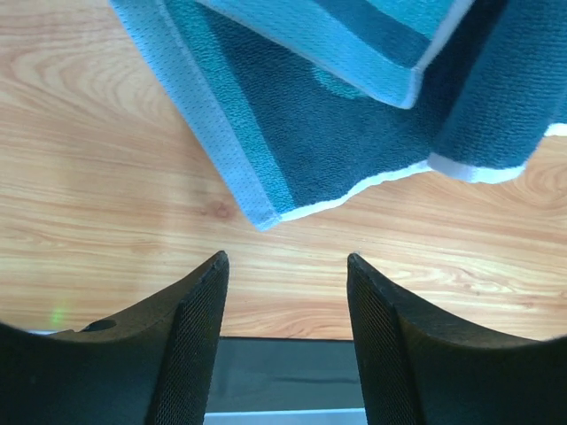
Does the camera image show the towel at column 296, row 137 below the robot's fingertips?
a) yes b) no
b
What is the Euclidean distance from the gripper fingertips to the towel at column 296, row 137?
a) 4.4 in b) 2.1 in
b
